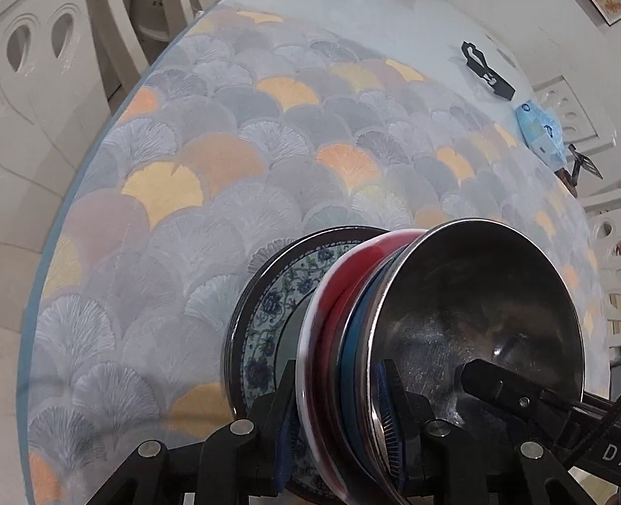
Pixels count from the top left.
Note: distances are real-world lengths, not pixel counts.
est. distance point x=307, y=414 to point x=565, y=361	5.2 in
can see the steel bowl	Y
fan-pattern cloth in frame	Y
